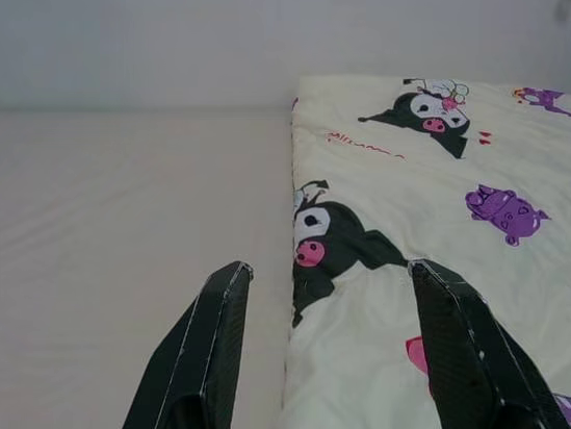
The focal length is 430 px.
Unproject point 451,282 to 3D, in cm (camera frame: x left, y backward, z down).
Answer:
(-3.6, -9.1, 1.5)

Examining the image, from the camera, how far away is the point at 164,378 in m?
0.072

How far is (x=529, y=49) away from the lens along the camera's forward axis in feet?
2.940

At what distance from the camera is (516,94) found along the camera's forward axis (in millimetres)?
862

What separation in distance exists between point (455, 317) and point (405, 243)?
1.604 ft

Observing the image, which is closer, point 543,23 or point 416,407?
point 416,407

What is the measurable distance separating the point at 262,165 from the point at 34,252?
15.37 inches

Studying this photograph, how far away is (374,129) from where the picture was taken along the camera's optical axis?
79.7 cm

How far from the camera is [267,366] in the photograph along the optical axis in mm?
484

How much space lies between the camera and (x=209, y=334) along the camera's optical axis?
8.0 centimetres

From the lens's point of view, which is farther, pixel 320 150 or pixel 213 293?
pixel 320 150

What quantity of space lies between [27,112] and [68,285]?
1.930 ft

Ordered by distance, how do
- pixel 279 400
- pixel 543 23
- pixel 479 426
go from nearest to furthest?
1. pixel 479 426
2. pixel 279 400
3. pixel 543 23

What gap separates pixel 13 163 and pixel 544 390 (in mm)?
960

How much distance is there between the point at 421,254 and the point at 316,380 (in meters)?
0.234

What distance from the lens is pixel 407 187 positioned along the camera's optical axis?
650mm

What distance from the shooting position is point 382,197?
0.627 metres

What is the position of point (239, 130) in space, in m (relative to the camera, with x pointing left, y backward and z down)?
(0.095, -0.900, -0.177)

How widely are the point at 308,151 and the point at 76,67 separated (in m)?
0.561

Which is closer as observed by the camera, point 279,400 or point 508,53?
point 279,400

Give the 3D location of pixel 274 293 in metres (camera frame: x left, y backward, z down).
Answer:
(0.014, -0.561, 0.102)

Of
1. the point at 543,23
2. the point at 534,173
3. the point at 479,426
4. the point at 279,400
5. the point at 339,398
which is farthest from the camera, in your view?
the point at 543,23

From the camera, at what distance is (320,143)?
76.6cm
